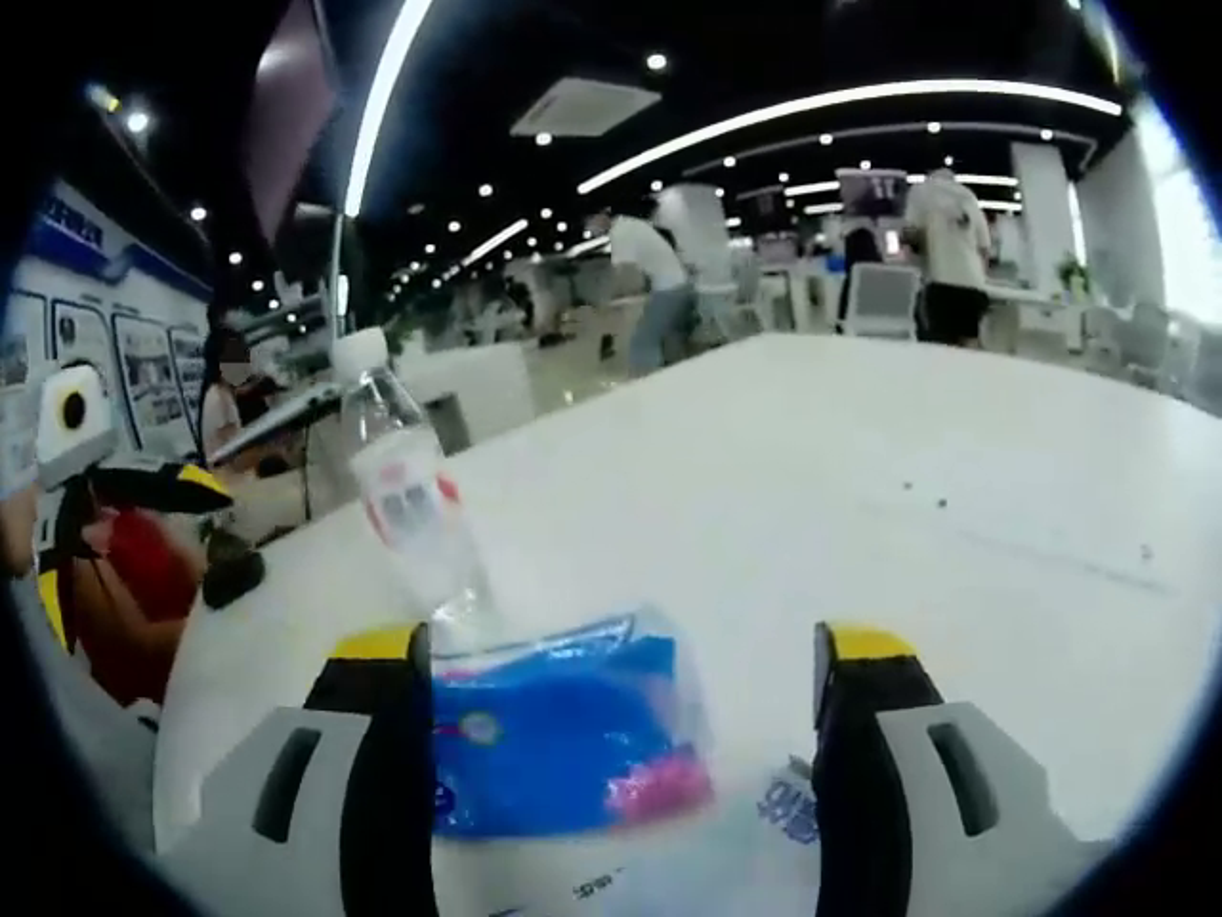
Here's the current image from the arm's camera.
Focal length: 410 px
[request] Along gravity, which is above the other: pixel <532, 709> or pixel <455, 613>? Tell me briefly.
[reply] Pixel <532, 709> is higher.
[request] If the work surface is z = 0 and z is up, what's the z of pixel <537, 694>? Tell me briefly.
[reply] Its height is 3.1 cm.
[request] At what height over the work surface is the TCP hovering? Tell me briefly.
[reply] The drop is 5.5 cm.
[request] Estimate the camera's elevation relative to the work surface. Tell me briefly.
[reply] It's 15.5 cm up.
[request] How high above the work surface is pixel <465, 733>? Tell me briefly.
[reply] It's 1.9 cm up.
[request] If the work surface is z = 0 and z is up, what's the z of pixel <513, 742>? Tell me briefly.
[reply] It's 1.7 cm up.
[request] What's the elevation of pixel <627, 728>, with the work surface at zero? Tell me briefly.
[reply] It's 1.9 cm up.
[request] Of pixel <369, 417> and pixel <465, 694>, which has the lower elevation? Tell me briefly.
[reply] Pixel <465, 694> is lower.
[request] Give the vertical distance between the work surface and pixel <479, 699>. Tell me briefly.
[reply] It's 3.1 cm up.
